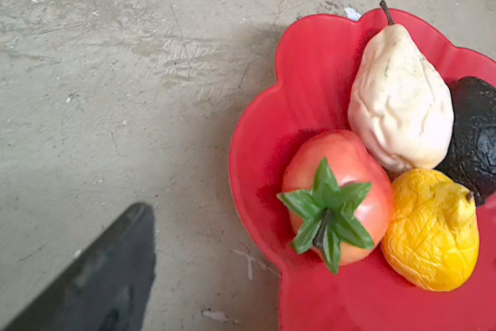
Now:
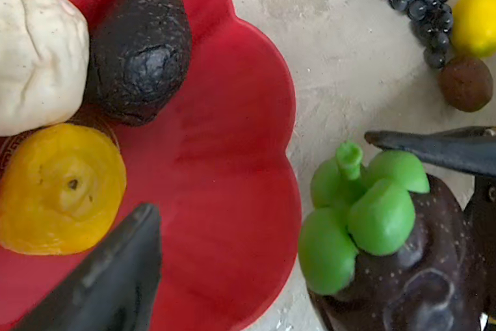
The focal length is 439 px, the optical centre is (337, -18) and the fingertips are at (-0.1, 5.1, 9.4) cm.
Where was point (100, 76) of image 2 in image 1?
[455, 140]
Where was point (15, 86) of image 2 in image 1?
[418, 117]
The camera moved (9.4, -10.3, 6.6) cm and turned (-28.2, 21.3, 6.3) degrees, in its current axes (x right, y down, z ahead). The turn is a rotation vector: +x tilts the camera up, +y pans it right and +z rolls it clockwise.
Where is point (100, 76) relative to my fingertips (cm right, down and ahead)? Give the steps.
Match in image 1: (455, 140)
Lens distortion: small
Corrected for the turn = (455, 140) rotated by (28.2, -21.3, -6.3) degrees = (288, -90)
Disparity in x = 288 − 100 = 188 px
Pixels from centre = 288 − 337 = -49 px
Depth = (focal length × move right − pixels from centre × move ahead) ÷ disparity = (439 × 9.4 − (-49) × 6.6) ÷ 188 = (4126.6 − (-323.4)) ÷ 188 = 4450 ÷ 188 = 23.7 cm
Right of the camera ≈ -12.8 cm
Down from the camera ≈ 4.8 cm
From the fingertips = (right, down, depth) − fingertips = (-12.8, 4.8, 23.7) − (-0.1, 5.1, 9.4) = (-12.7, -0.3, 14.3) cm
Between the fingers? no
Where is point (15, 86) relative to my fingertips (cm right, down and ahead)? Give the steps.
Match in image 1: (418, 117)
Lens distortion: small
Corrected for the turn = (418, 117) rotated by (28.2, -21.3, -6.3) degrees = (252, -107)
Disparity in x = 252 − 15 = 237 px
Pixels from centre = 252 − 337 = -85 px
Depth = (focal length × move right − pixels from centre × move ahead) ÷ disparity = (439 × 9.4 − (-85) × 6.6) ÷ 237 = (4126.6 − (-561)) ÷ 237 = 4687.6 ÷ 237 = 19.8 cm
Right of the camera ≈ -14.5 cm
Down from the camera ≈ 4.4 cm
From the fingertips = (right, down, depth) − fingertips = (-14.5, 4.4, 19.8) − (-0.1, 5.1, 9.4) = (-14.4, -0.7, 10.4) cm
Between the fingers? no
